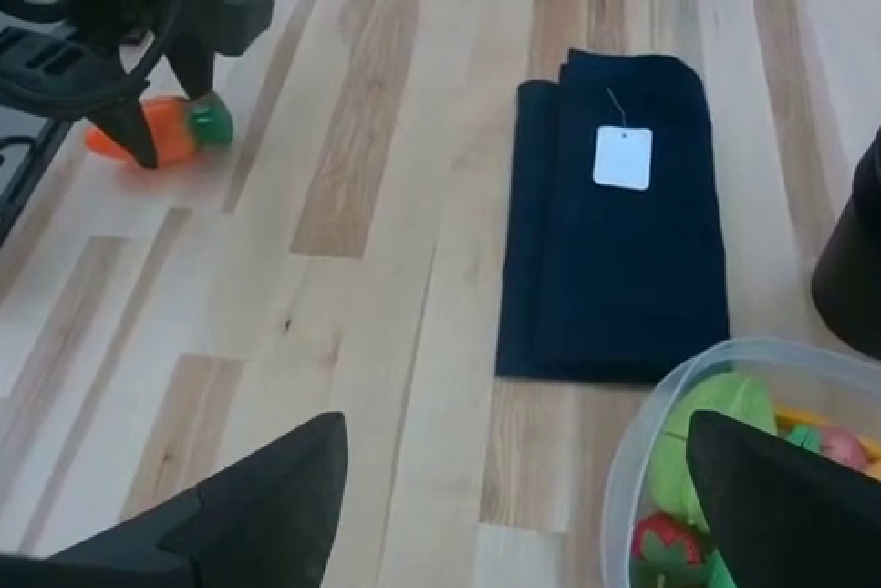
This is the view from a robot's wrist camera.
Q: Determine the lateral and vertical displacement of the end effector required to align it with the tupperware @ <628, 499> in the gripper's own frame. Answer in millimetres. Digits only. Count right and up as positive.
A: (+58, -96)
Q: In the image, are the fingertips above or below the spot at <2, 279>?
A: below
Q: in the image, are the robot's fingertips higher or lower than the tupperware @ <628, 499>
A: higher
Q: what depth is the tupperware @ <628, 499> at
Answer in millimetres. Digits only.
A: 246
